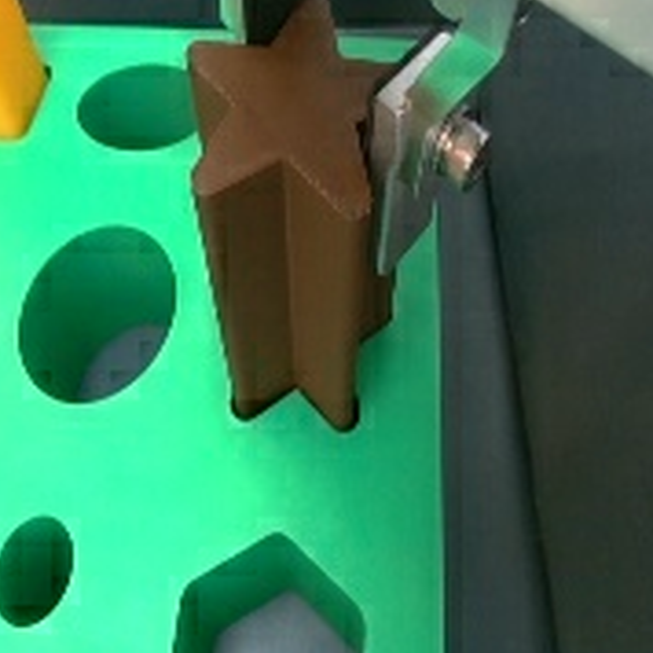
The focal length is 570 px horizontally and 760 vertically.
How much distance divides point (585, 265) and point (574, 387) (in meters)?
0.035

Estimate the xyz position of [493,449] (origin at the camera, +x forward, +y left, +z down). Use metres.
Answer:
(0.222, -0.063, 0.035)

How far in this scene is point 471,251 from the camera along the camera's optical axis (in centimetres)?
25.8

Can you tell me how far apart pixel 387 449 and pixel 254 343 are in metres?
0.044

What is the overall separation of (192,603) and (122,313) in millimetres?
106

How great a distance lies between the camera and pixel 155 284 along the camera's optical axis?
0.716ft

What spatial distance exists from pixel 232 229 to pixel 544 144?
173mm

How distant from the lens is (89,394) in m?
0.226

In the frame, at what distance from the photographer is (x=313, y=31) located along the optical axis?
0.459 feet

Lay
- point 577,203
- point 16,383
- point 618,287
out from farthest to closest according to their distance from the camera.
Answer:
1. point 577,203
2. point 618,287
3. point 16,383

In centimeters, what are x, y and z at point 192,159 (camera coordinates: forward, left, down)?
(21.2, 5.0, -4.7)

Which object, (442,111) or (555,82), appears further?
(555,82)

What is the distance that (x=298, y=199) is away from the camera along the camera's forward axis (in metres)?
0.121

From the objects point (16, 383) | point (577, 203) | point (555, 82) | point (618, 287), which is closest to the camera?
point (16, 383)

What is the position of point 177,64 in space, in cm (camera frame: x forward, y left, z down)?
(23.8, 6.4, -8.4)

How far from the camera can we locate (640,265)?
199mm

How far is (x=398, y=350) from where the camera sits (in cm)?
17.5

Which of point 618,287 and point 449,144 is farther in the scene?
point 618,287

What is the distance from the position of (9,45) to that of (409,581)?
0.669ft

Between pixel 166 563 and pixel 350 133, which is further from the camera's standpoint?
pixel 166 563

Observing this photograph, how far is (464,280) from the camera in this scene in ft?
0.827

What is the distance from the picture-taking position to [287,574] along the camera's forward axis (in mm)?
172

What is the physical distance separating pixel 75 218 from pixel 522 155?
189 mm
